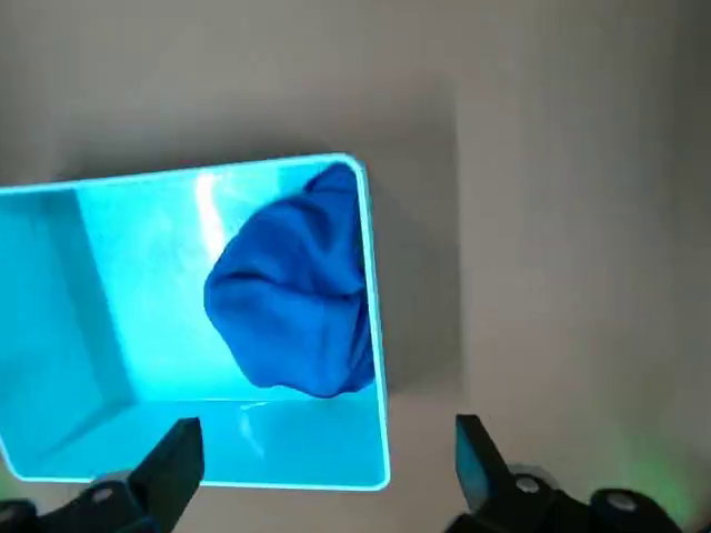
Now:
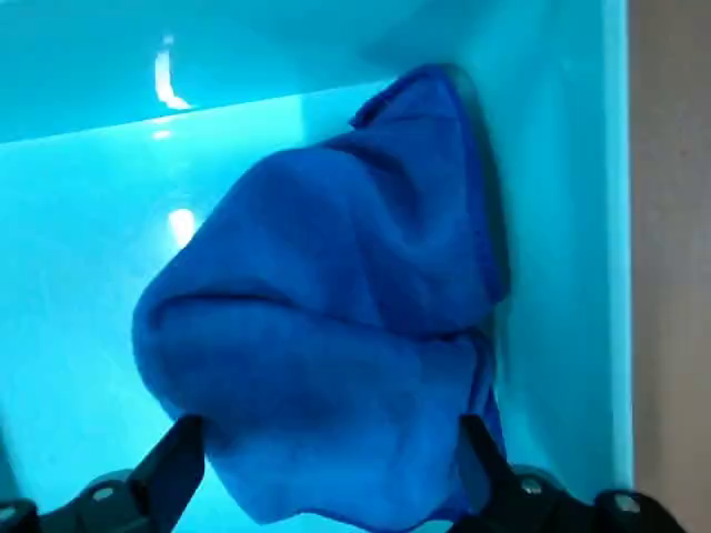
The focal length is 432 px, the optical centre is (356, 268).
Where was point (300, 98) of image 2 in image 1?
[277, 172]
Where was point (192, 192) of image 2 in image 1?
[224, 215]
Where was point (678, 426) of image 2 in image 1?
[479, 347]
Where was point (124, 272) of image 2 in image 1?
[188, 255]
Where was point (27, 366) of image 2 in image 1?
[134, 303]
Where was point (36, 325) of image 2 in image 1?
[139, 281]
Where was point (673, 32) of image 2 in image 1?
[470, 146]
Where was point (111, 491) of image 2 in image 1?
on the gripper
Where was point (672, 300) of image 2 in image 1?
[474, 281]
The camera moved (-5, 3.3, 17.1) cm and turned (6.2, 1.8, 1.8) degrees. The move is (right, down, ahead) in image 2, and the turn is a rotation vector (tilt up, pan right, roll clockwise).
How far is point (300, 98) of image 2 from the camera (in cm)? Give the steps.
In image 1: (277, 172)
Lens distortion: small
Corrected for the turn = (277, 172) rotated by (-6.2, -1.8, -1.8) degrees = (262, 222)
Shift in y = 222 - 98 = 124 px
Pixels from centre = 222 - 268 = -46 px
Depth = (focal length × move down - pixels from centre × move ahead) / shift = (432 × 3.3 - (-46) × 17.1) / 124 = (1425.6 - (-786.6)) / 124 = 2212.2 / 124 = 17.8 cm
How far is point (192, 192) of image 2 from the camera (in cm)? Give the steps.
In image 1: (224, 215)
Lens distortion: small
Corrected for the turn = (224, 215) rotated by (-6.2, -1.8, -1.8) degrees = (209, 266)
Shift in y = 266 - 192 = 74 px
Pixels from centre = 266 - 268 = -2 px
Depth = (focal length × move down - pixels from centre × move ahead) / shift = (432 × 3.3 - (-2) × 17.1) / 74 = (1425.6 - (-34.2)) / 74 = 1459.8 / 74 = 19.7 cm
